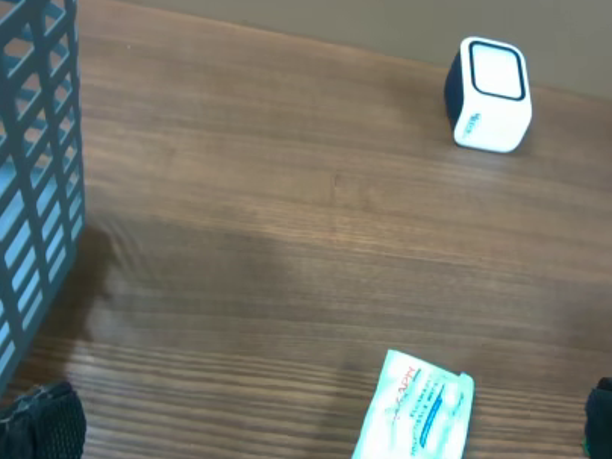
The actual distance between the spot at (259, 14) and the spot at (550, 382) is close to 22.8in.
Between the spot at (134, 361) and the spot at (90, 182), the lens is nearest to the spot at (134, 361).
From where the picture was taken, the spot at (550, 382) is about 15.7in away.
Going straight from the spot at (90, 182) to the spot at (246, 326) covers 8.0in.
